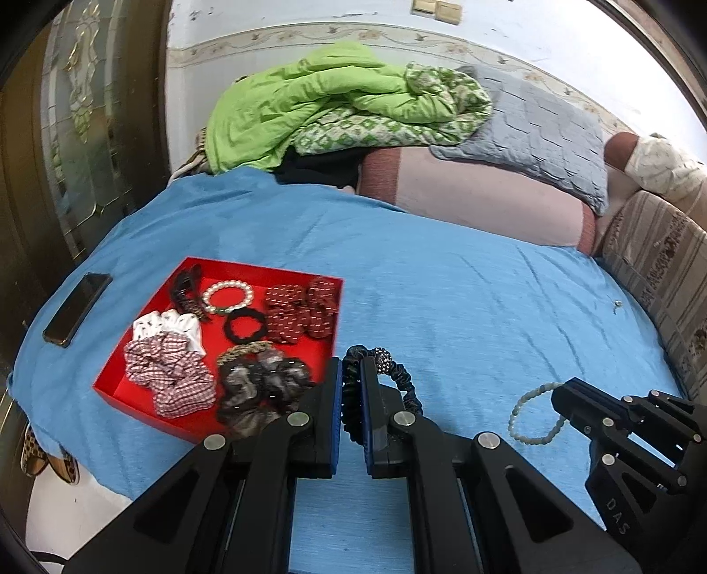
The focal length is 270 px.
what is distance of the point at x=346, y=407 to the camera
10.9 cm

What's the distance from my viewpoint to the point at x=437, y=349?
32.5 cm

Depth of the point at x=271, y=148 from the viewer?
65.3 cm

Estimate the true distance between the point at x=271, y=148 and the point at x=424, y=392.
70.5 cm

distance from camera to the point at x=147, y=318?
24.0 cm

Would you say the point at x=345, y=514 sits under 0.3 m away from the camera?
yep

